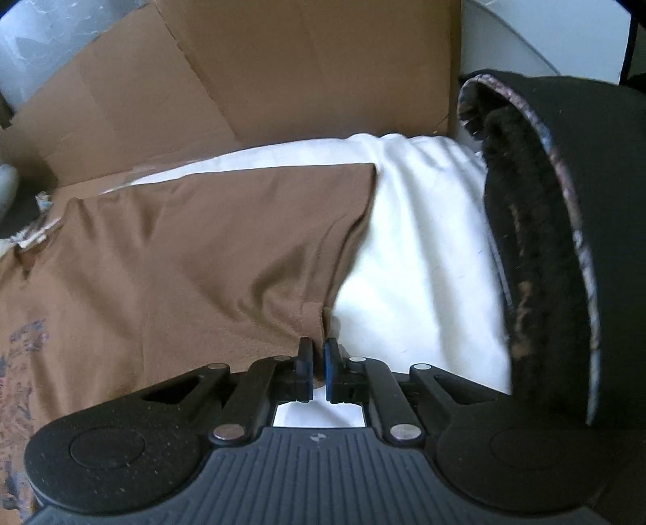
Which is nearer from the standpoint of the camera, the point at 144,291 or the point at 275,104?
the point at 144,291

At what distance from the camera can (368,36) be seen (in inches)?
6.61

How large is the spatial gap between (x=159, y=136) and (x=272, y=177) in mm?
202

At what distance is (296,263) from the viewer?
0.633 ft

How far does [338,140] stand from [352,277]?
5.43 inches

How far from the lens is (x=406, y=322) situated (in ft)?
0.525

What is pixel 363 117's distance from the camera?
24.3 centimetres

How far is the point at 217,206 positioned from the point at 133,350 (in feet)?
0.443

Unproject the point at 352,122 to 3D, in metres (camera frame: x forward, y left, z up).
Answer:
(0.251, -0.030, 0.140)

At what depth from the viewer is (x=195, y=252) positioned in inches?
8.61

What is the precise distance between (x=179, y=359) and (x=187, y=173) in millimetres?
205

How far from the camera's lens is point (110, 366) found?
17.8cm

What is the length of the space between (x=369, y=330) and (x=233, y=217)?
0.453 feet

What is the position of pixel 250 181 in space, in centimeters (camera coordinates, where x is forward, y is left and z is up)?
(24.4, 5.9, 7.9)

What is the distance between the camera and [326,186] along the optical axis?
21.6 centimetres

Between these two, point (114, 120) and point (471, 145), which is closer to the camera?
point (471, 145)

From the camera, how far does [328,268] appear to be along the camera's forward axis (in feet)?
0.613

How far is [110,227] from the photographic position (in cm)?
26.6

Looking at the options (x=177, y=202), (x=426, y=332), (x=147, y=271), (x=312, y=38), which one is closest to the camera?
(x=426, y=332)

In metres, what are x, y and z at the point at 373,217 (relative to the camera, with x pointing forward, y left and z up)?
(0.195, -0.036, 0.037)

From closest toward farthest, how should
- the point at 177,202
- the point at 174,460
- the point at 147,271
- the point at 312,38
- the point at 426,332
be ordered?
the point at 174,460 < the point at 426,332 < the point at 312,38 < the point at 147,271 < the point at 177,202

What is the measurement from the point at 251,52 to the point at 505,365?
289 millimetres

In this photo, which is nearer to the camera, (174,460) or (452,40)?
(174,460)
